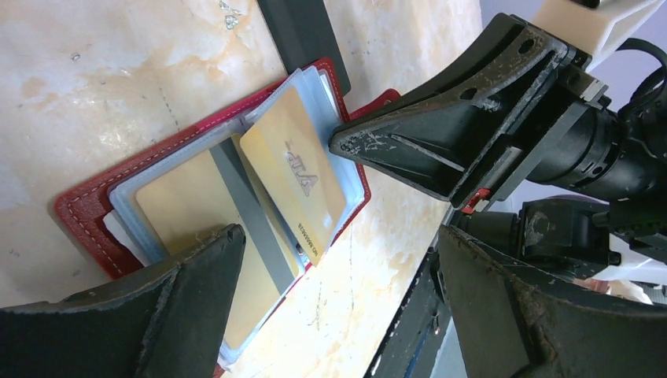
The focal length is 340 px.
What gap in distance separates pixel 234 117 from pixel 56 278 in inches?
3.52

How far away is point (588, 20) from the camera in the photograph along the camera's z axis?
16.1cm

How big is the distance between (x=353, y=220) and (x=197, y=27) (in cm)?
15.5

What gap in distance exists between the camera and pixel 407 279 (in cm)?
32.7

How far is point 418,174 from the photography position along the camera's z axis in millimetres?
211

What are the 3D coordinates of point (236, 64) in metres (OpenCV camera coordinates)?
(-0.048, -0.059, 0.160)

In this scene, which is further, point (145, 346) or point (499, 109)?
point (499, 109)

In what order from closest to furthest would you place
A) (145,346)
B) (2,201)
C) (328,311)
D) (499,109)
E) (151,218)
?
(145,346) < (2,201) < (151,218) < (499,109) < (328,311)

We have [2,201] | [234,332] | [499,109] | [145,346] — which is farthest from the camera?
[499,109]

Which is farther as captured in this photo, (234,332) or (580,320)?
(234,332)

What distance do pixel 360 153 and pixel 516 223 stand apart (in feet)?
0.898

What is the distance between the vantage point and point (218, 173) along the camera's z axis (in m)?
0.144

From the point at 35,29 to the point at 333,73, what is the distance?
0.463 feet

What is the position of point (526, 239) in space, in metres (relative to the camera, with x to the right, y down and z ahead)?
(0.203, 0.055, 0.365)

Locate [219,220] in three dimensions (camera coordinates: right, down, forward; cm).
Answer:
(-5.1, 1.4, 14.5)

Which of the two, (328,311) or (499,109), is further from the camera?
(328,311)

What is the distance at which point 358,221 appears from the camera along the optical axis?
253 mm

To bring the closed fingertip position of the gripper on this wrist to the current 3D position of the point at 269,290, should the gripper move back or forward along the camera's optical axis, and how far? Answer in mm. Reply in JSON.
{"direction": "forward", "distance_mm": 21}

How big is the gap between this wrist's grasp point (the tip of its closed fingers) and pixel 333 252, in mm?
84

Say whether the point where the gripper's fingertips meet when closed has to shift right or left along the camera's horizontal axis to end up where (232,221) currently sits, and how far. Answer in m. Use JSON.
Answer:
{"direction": "left", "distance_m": 0.047}

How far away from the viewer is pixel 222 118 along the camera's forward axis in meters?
0.153

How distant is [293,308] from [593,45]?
0.206 m

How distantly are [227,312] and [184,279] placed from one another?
4.3 centimetres

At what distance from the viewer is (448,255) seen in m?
0.135

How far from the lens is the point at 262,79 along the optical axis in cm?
17.3

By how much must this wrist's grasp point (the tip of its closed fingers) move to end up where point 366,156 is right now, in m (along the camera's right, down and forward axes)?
(0.017, -0.039, 0.055)

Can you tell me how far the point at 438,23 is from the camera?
1.181 ft
